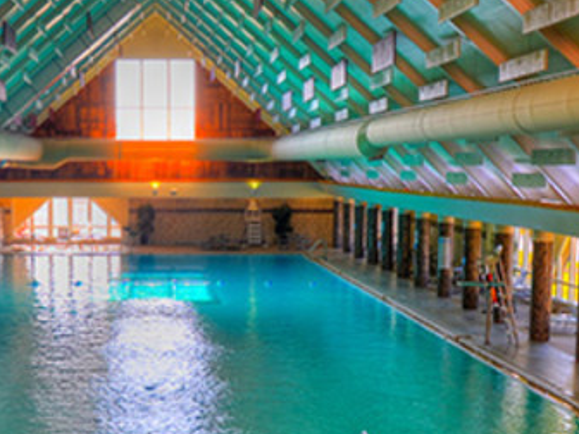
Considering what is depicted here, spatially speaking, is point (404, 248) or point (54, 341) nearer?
point (54, 341)

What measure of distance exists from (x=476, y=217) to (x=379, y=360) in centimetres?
560

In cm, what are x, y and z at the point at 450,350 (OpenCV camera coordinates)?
(357, 305, 2141)

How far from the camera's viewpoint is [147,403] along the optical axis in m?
15.7

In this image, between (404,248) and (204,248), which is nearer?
(404,248)

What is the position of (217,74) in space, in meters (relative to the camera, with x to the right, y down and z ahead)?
(-3.35, -6.50, 42.62)

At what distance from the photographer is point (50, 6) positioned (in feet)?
80.2

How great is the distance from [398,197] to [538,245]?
9664mm

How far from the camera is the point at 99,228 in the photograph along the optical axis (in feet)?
157

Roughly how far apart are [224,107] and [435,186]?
774 inches

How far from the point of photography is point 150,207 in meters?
46.8

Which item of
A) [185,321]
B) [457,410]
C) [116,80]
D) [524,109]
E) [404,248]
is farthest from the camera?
[116,80]

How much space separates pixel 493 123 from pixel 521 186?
5.88 m

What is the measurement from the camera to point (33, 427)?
13.9 meters

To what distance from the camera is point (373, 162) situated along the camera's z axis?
30102 millimetres

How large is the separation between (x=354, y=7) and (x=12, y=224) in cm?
3259

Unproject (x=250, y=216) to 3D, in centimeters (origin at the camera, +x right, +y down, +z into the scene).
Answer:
(-201, -3, 4655)

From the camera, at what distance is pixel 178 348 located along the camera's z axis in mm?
20872

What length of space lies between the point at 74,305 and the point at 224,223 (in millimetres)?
20926

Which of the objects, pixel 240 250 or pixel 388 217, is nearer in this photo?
pixel 388 217

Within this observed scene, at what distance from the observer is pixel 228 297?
29.8 m

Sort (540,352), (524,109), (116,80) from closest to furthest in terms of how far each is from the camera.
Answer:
(524,109), (540,352), (116,80)

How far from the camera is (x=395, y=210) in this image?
35.1 metres
